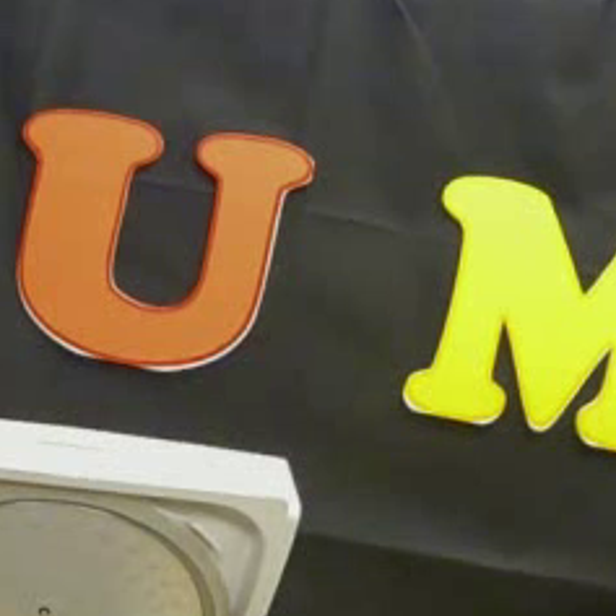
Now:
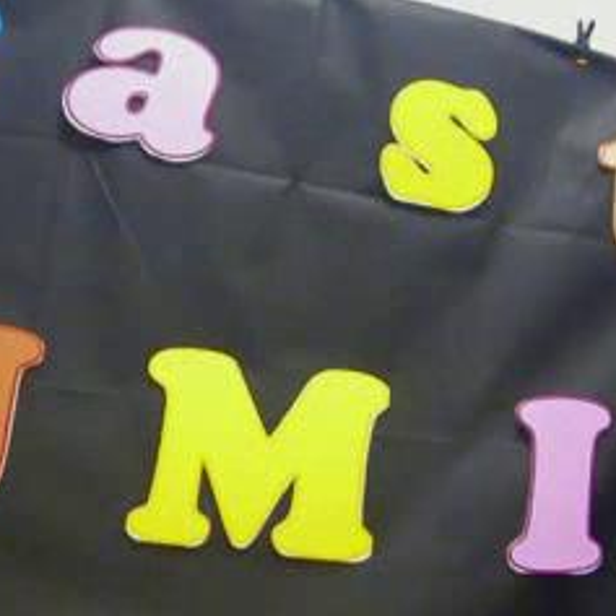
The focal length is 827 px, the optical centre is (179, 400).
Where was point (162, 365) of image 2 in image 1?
[459, 195]
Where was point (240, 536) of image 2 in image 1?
[539, 416]
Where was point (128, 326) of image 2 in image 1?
[418, 145]
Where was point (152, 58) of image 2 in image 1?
out of view
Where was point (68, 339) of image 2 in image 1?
[344, 157]
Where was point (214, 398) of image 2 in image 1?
[520, 240]
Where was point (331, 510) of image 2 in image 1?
out of view
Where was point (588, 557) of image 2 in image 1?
out of view
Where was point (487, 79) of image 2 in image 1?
out of view
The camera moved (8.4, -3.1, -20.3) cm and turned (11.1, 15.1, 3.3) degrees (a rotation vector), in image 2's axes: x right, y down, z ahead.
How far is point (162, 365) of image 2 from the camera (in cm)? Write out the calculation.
In image 1: (459, 195)
Lens distortion: too large to triangulate
Estimated depth ≈ 109.6 cm
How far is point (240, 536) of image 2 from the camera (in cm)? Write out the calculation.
In image 1: (539, 416)
Lens distortion: too large to triangulate
Estimated depth ≈ 108.6 cm
